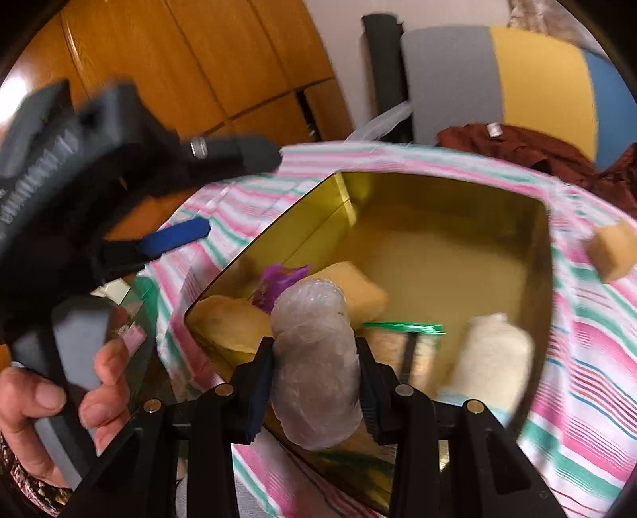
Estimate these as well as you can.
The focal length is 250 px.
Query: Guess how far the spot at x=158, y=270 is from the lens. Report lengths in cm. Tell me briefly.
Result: The z-distance from the camera to the spot at x=158, y=270 is 42.5 cm.
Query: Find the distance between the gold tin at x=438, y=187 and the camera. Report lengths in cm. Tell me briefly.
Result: The estimated depth of the gold tin at x=438, y=187 from the camera is 23.5 cm.
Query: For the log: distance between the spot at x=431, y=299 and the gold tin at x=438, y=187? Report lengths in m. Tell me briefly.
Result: distance from the spot at x=431, y=299 to the gold tin at x=438, y=187 is roughly 0.131 m
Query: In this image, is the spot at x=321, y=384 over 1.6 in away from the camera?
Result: Yes.
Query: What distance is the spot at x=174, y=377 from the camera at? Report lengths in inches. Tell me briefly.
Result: The estimated depth of the spot at x=174, y=377 from the camera is 9.4 in.
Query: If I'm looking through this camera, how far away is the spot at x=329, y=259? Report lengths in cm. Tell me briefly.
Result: The estimated depth of the spot at x=329, y=259 from the camera is 27.6 cm.
